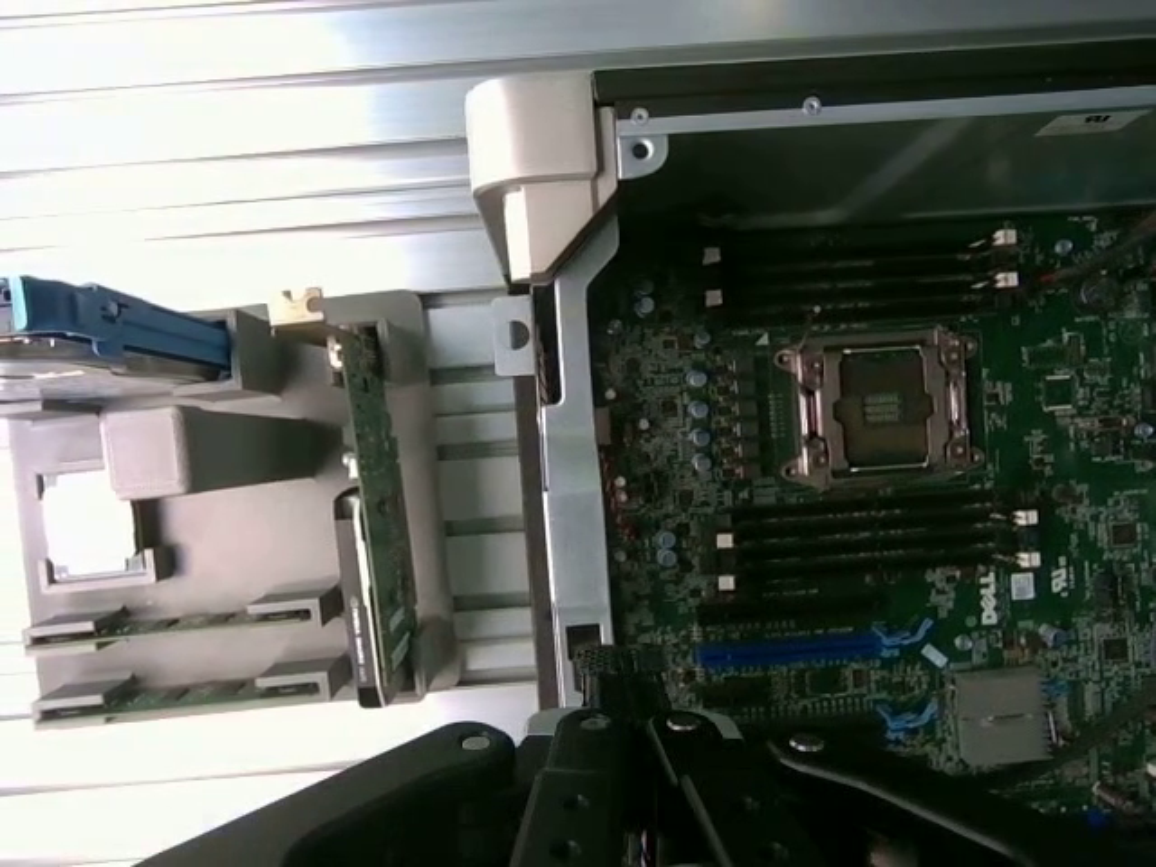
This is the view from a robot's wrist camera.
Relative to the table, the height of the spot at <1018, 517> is 28 mm.
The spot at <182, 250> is 0 mm above the table.
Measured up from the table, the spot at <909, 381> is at 17 mm.
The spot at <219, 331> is 50 mm above the table.
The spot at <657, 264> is 18 mm above the table.
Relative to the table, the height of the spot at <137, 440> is 144 mm.
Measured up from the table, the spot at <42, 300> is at 160 mm.
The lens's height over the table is 368 mm.
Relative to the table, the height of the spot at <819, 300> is 17 mm.
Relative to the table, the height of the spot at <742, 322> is 17 mm.
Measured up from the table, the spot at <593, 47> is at 0 mm.
